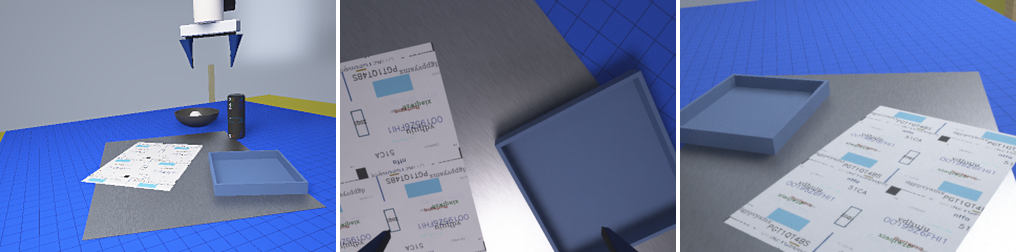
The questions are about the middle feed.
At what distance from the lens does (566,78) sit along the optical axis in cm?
35.9

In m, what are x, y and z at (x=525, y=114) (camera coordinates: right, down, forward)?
(0.019, -0.013, 0.367)

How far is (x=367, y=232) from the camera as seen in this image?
1.301 ft

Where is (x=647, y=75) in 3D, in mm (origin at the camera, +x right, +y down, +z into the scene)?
(153, -55, 361)

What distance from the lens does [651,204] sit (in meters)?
0.392

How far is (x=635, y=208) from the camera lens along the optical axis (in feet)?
1.290

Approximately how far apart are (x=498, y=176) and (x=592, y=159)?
0.110 metres

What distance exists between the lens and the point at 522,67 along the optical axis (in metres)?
0.355

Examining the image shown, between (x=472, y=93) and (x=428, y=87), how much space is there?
0.048 meters

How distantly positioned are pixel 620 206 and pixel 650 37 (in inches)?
7.70

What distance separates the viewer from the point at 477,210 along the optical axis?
1.289ft

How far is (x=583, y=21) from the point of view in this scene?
0.346 metres

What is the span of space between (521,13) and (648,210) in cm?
27.3

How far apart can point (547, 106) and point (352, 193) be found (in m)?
0.251

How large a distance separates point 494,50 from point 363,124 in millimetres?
170

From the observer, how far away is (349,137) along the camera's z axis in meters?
0.369

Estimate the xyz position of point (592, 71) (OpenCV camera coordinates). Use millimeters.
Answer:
(92, -59, 359)

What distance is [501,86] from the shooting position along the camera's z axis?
0.359 metres
